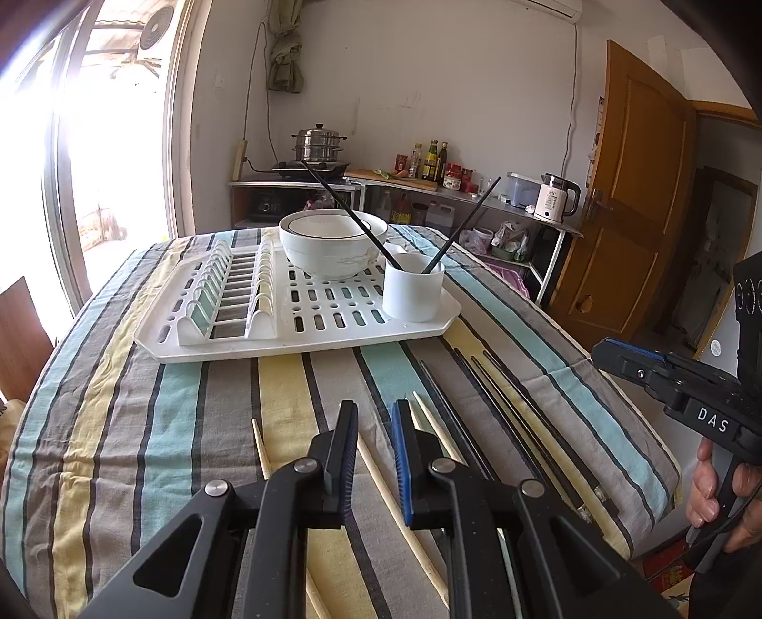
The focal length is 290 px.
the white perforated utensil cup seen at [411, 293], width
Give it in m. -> about 0.066 metres
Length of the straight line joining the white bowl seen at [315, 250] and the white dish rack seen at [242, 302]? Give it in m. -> about 0.113 metres
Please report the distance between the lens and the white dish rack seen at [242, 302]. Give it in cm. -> about 33.9 centimetres
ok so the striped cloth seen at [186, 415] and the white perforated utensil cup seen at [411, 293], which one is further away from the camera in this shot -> the white perforated utensil cup
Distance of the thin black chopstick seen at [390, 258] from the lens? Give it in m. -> about 0.325 metres
